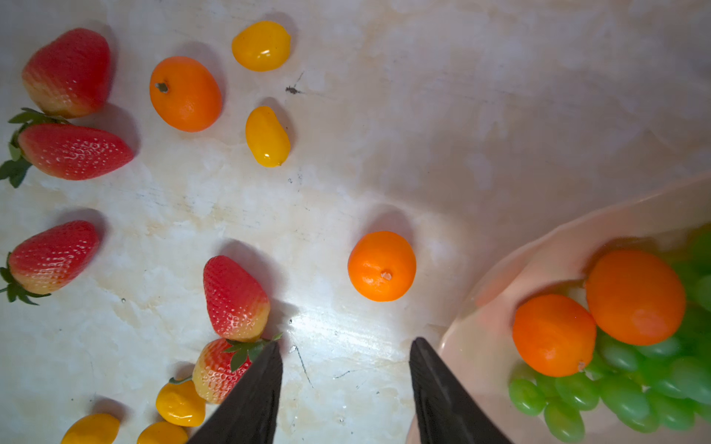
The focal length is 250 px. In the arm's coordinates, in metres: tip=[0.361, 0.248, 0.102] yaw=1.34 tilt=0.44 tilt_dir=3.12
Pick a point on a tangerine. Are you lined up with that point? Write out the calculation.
Tangerine: at (381, 261)
Where the gripper would land: (358, 296)
Gap right in the picture: about 0.014 m
Gap up in the picture: about 0.022 m
Picture right, in the arm's axes = (cos(yaw), sin(yaw)) = (cos(1.34), sin(1.34)) = (0.229, 0.973)
Picture up, in the arm's axes = (-sin(yaw), cos(yaw)) = (-0.973, 0.229)
Move = gap right * picture right + gap up * picture up = 0.014 * (0.229, 0.973) + 0.022 * (-0.973, 0.229) = (-0.018, 0.019) m
Target = tip + move = (0.361, 0.248) + (-0.018, 0.019) = (0.343, 0.267) m
Length of the move = sqrt((-0.018)^2 + 0.019^2) = 0.026 m
Lined up (within 0.02 m)? 0.026 >= 0.02, so no
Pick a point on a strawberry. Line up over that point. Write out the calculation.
Strawberry: at (57, 255)
Where the gripper would land: (358, 296)
Gap right in the picture: about -0.215 m
Gap up in the picture: about 0.019 m
Picture right, in the arm's axes = (cos(yaw), sin(yaw)) = (cos(1.34), sin(1.34)) = (0.229, 0.973)
Picture up, in the arm's axes = (-sin(yaw), cos(yaw)) = (-0.973, 0.229)
Move = gap right * picture right + gap up * picture up = -0.215 * (0.229, 0.973) + 0.019 * (-0.973, 0.229) = (-0.068, -0.205) m
Target = tip + move = (0.361, 0.248) + (-0.068, -0.205) = (0.293, 0.043) m
Length of the move = sqrt((-0.068)^2 + (-0.205)^2) = 0.216 m
Lined up before moving (within 0.02 m)? 0.216 >= 0.02, so no
